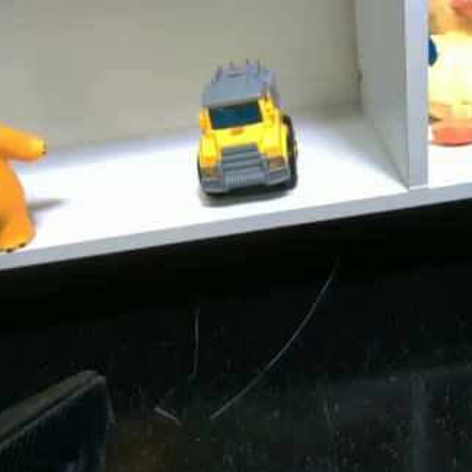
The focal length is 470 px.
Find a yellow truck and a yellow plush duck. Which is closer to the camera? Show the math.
Yellow truck: pixel (246, 159), depth: about 29.0 cm
Yellow plush duck: pixel (466, 57), depth: about 33.9 cm
Depths: 29.0 < 33.9
Closer to the camera: yellow truck
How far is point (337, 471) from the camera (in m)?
0.248
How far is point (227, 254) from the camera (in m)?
0.445
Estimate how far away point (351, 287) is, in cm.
37.9
